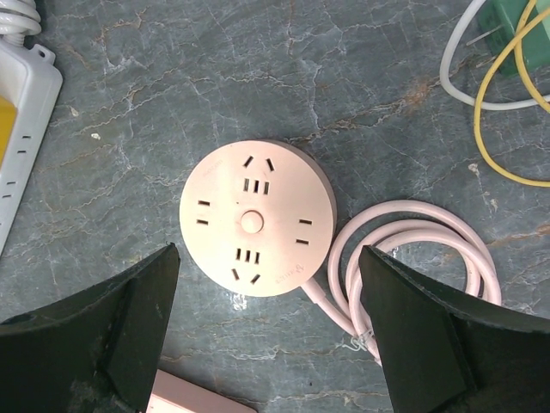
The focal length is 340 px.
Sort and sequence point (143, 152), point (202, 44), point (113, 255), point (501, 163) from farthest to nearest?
1. point (113, 255)
2. point (143, 152)
3. point (202, 44)
4. point (501, 163)

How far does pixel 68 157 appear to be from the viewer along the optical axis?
268 millimetres

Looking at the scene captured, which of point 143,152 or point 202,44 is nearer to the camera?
point 202,44

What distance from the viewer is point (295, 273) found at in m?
0.210

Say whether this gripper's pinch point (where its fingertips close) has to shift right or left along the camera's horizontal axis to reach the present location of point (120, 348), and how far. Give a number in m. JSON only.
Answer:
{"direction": "left", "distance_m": 0.041}

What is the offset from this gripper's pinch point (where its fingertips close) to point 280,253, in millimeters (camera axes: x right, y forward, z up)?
(6, 61, -8)

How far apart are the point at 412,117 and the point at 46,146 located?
0.909 feet

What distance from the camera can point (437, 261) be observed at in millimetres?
216

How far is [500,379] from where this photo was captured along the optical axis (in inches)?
2.31

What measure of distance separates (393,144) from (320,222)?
6.8 cm

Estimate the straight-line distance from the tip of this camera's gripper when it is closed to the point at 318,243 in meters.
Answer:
0.061

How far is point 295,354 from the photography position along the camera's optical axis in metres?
0.253

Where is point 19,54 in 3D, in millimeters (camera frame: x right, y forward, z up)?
(-175, 229, 105)

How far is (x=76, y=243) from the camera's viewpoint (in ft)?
0.924

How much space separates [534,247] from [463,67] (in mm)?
116

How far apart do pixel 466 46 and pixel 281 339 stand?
0.744ft

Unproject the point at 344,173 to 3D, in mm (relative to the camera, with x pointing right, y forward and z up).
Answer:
(46, 220, 22)

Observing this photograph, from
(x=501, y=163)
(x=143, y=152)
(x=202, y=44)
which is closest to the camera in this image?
(x=501, y=163)

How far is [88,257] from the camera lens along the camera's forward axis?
0.924 feet

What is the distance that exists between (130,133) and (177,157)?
4.2 centimetres

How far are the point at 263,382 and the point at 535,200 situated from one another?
22.7 cm

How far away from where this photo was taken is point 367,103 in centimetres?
20.9

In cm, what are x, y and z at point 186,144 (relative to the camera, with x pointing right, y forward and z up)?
(-6.2, 24.2, 4.5)

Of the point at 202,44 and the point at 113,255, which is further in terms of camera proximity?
the point at 113,255

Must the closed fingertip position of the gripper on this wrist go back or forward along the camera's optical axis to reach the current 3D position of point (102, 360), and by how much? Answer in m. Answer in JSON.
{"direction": "back", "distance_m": 0.065}

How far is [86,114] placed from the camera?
0.842 feet

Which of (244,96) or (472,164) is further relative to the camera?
(244,96)
